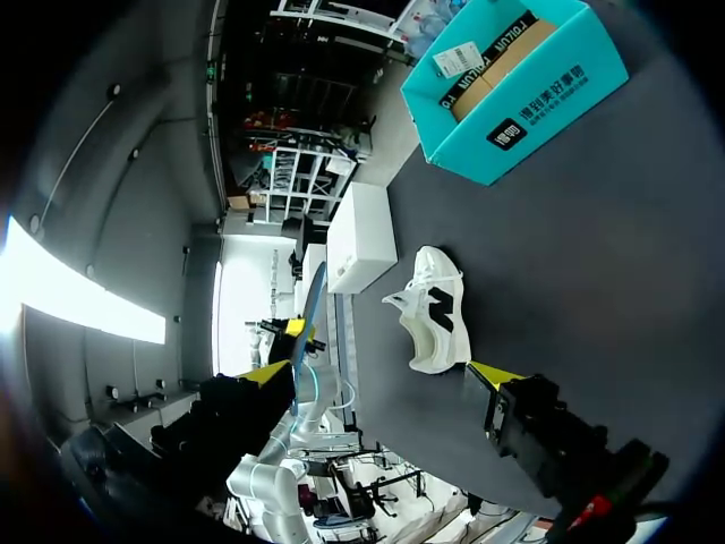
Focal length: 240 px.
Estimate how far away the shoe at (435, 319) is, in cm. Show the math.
Physical size ≈ 22.1 cm
Edge pixels: (414, 268), (454, 364)
Size in the image = √((454 − 414)² + (364 − 268)²) = 104 px
Depth = focal length × physical size / size in the image = 240 × 22.1 / 104 = 51.0 cm
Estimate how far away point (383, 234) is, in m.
0.768
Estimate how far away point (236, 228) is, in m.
4.640
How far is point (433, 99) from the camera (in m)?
0.468
